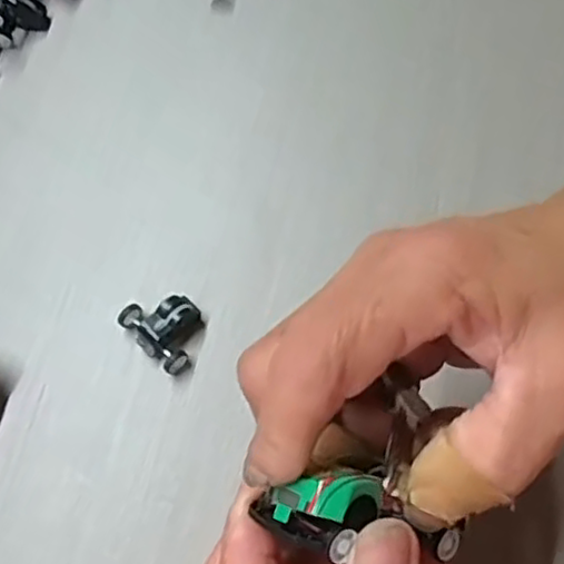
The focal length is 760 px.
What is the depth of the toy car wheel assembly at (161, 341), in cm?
30.1
